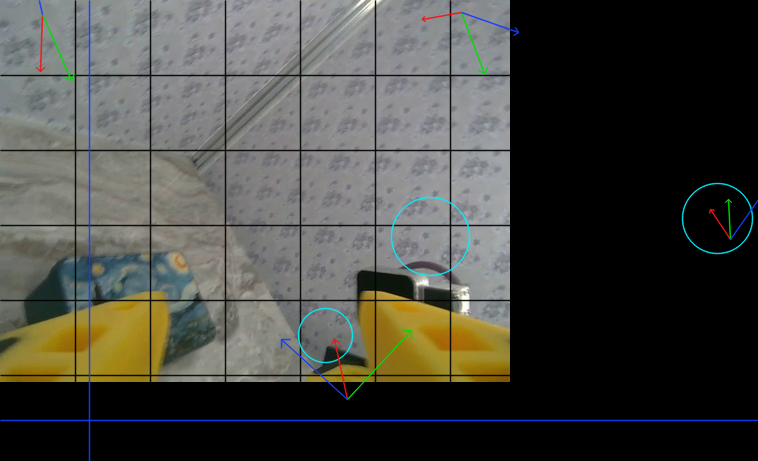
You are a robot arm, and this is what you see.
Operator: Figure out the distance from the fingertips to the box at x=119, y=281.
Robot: 294 millimetres.
